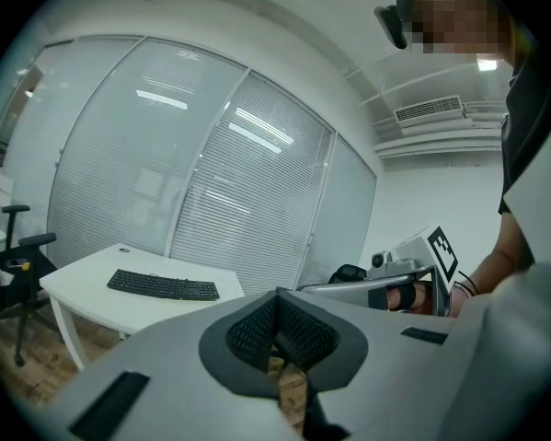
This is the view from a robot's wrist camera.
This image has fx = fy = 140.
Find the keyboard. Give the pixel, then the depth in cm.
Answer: [161, 285], 41.8 cm
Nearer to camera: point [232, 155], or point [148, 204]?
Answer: Point [148, 204].
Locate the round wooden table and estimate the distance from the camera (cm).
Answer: I'd need a view that shows the round wooden table, and this one doesn't.
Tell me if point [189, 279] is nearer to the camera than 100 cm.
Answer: yes
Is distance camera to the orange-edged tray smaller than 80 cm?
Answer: I can't spot any orange-edged tray.
